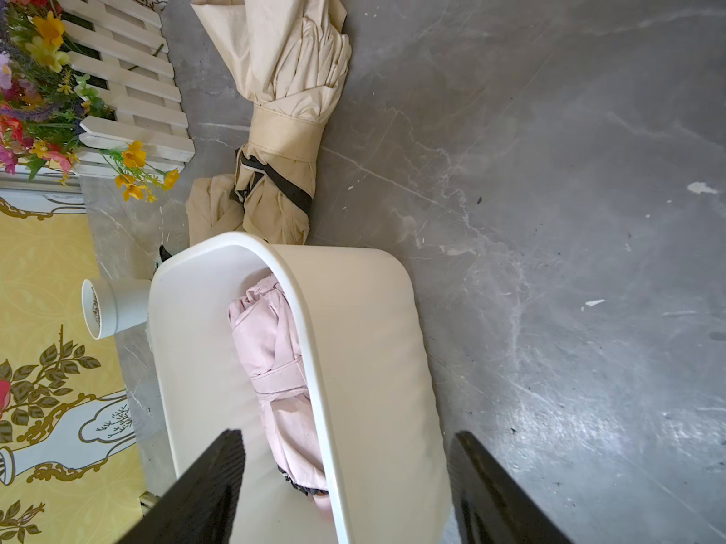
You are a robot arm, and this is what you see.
The gripper tips — how far from the white storage box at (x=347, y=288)? In inches, please. Number only. -> 3.2
